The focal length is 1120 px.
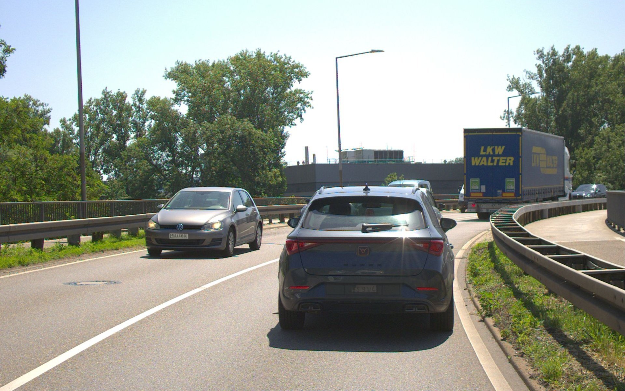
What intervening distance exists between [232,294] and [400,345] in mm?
5281

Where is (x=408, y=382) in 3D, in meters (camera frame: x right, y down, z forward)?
(0.74, 1.43, 8.44)

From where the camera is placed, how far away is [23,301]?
14.1m

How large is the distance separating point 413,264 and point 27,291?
737 cm

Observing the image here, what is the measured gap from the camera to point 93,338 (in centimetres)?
1078

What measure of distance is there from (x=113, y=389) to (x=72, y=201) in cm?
2267

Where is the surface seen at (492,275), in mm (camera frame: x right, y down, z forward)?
(2672, 1220, 16366)

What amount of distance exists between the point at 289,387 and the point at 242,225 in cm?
1526

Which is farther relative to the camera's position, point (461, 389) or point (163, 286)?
point (163, 286)

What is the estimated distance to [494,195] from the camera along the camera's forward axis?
48386 millimetres

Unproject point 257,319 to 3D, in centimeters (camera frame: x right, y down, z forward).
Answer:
(-58, 139, 1224)

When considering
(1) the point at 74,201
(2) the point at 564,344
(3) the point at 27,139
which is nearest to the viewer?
(2) the point at 564,344

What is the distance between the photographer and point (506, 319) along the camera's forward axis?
36.9 feet

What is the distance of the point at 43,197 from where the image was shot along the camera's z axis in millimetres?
29937

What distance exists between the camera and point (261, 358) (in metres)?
9.45

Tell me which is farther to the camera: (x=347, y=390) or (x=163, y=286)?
(x=163, y=286)

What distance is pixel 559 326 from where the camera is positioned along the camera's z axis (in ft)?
32.5

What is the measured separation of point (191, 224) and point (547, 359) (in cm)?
1496

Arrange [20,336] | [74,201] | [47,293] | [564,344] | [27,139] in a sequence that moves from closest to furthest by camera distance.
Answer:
[564,344] < [20,336] < [47,293] < [74,201] < [27,139]

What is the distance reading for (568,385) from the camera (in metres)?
7.54

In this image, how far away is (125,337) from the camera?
10781 mm

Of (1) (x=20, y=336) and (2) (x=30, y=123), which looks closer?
(1) (x=20, y=336)

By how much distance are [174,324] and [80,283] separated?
5371mm
